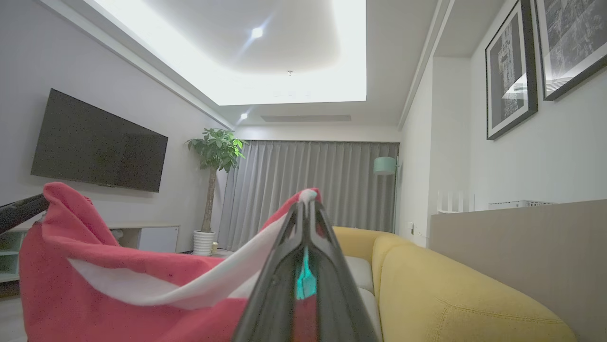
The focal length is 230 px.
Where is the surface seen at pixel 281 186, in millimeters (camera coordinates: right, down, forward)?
(-403, -52, 4210)

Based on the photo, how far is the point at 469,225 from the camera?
1.021 meters

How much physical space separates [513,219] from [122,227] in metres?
2.929

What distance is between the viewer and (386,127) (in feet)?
12.741

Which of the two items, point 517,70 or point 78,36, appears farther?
point 78,36

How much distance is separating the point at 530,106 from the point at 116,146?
10.826 feet

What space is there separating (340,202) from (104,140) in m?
3.171

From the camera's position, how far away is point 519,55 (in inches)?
43.27

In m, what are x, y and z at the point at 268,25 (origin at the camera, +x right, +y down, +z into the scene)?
(-0.330, -1.535, 2.161)

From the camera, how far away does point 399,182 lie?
3415mm

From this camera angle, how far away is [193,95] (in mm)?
3451

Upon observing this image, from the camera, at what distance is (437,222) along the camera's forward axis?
1502 millimetres

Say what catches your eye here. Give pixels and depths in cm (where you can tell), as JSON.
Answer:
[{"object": "yellow sofa", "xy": [427, 275], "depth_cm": 67.8}, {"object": "garment", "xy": [119, 295]}]

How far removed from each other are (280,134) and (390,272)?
142.43 inches

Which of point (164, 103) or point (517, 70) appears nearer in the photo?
point (517, 70)

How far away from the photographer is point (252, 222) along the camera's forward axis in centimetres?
425.9

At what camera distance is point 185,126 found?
339.3 centimetres

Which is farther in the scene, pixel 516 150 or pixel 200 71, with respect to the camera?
pixel 200 71
